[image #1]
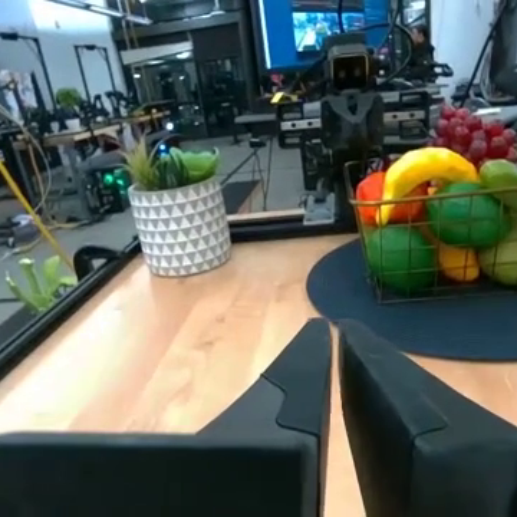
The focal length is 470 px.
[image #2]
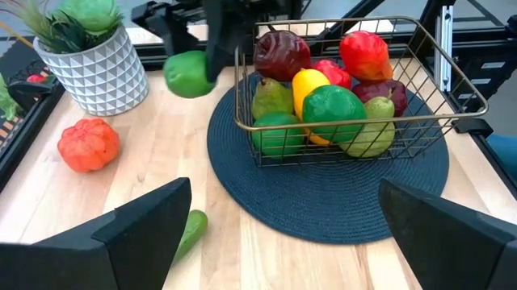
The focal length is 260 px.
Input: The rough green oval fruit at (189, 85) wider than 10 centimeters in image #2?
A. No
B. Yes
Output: A
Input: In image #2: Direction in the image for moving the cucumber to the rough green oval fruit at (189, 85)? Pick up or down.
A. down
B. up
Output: B
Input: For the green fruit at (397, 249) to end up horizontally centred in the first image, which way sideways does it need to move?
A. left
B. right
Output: A
